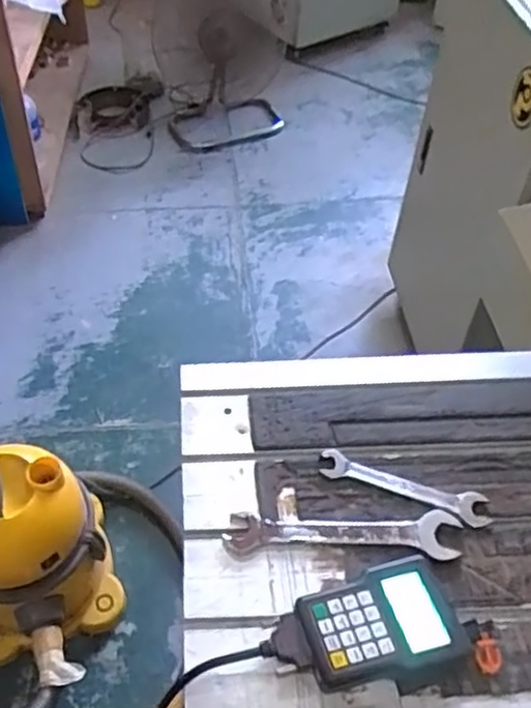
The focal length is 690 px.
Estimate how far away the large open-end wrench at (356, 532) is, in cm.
76.2
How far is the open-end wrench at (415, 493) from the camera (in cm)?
79.0
